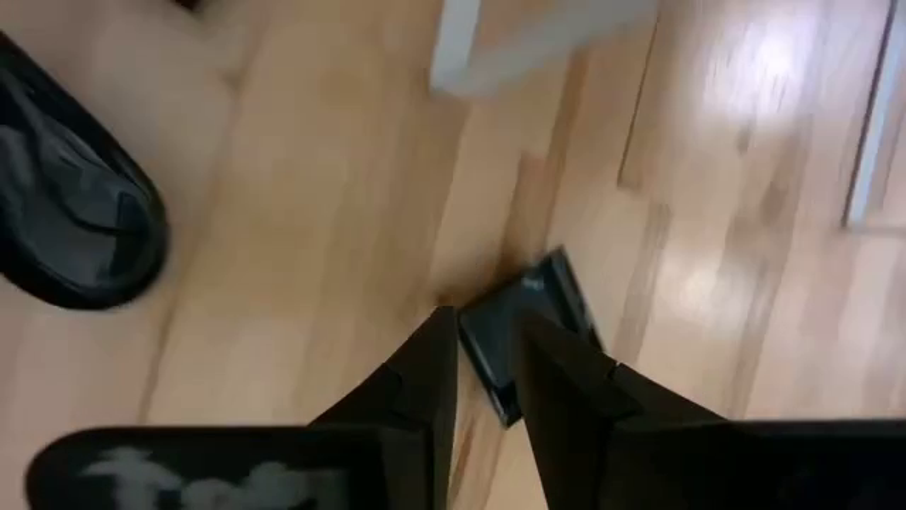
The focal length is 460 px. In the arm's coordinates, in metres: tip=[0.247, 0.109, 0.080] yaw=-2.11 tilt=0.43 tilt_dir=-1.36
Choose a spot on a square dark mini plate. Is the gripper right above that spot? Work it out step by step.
Square dark mini plate: pixel (542, 291)
Spot straight below the gripper: (405, 280)
Gap right in the picture ≈ 0.064 m
Gap up in the picture ≈ -0.007 m
Picture right, in the arm's axes = (cos(yaw), sin(yaw)) = (cos(-2.11), sin(-2.11)) = (-0.513, -0.858)
Picture up, in the arm's axes = (-sin(yaw), cos(yaw)) = (0.858, -0.513)
Move = gap right * picture right + gap up * picture up = 0.064 * (-0.513, -0.858) + (-0.007) * (0.858, -0.513) = (-0.039, -0.051) m
Target = tip + move = (0.247, 0.109) + (-0.039, -0.051) = (0.208, 0.058) m
Length of the move = sqrt((-0.039)^2 + (-0.051)^2) = 0.064 m
Lined up (within 0.02 m)? 0.064 >= 0.02, so no
